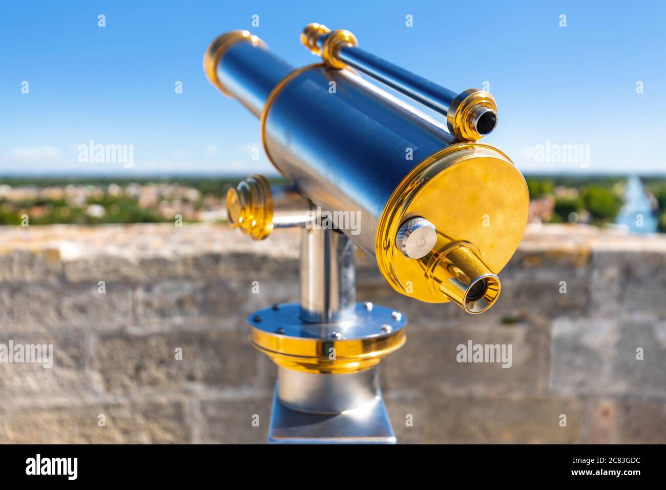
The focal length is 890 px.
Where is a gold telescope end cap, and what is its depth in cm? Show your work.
Pixel: (457, 219)
Endpoints: (419, 299), (493, 147)
Apparent size = sqrt((493 - 419)**2 + (299 - 147)**2) = 169 px
True size ~ 17.1 cm
Distance = focal length * true size / apparent size = 890 * 17.1 / 169 = 90.1 cm
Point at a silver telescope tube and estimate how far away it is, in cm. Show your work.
Pixel: (382, 172)
Endpoints: (214, 42), (502, 266)
Apparent size = sqrt((502 - 214)**2 + (266 - 42)**2) = 365 px
True size ~ 38.7 cm
Distance = focal length * true size / apparent size = 890 * 38.7 / 365 = 94.4 cm
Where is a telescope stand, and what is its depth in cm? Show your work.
Pixel: (327, 351)
Endpoints: (323, 229), (331, 441)
Apparent size = sqrt((331 - 323)**2 + (441 - 229)**2) = 212 px
True size ~ 26.6 cm
Distance = focal length * true size / apparent size = 890 * 26.6 / 212 = 111.7 cm
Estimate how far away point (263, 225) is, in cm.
111.5
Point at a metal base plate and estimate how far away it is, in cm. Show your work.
Pixel: (332, 426)
Endpoints: (271, 426), (391, 426)
Apparent size = 391 - 271 = 120 px
True size ~ 14.6 cm
Distance = focal length * true size / apparent size = 890 * 14.6 / 120 = 108.3 cm
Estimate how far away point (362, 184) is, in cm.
94.4
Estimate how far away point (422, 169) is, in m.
0.875
